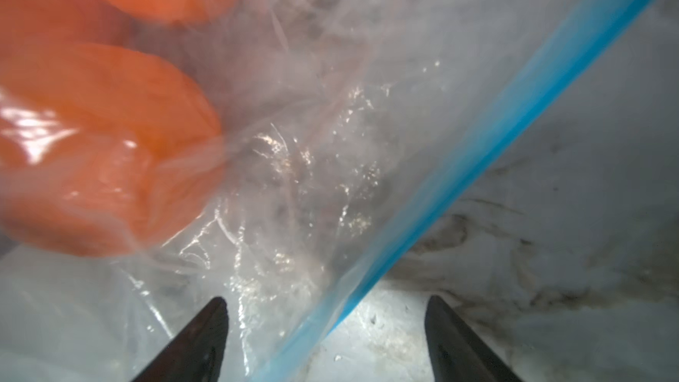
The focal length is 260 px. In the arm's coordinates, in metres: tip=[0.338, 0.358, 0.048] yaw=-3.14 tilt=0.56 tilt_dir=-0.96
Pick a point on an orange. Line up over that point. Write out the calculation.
Orange: pixel (97, 128)
Where the gripper would land: (347, 279)
Gap right in the image ≈ -0.051 m
Gap up in the image ≈ 0.058 m
Image right, in the arm's axes = (cos(yaw), sin(yaw)) = (cos(-3.14), sin(-3.14)) = (-1.000, -0.002)
Image up, in the arm's axes = (-sin(yaw), cos(yaw)) = (0.002, -1.000)
Move = gap right × image right + gap up × image up = -0.051 × (-1.000, -0.002) + 0.058 × (0.002, -1.000) = (0.051, -0.058) m
New position = tip + move = (0.338, 0.358) + (0.051, -0.058) = (0.389, 0.300) m
Length of the move = √(0.051² + (-0.058)²) = 0.077 m
Lined up before moving (within 0.02 m)? 0.077 ≥ 0.02, so no
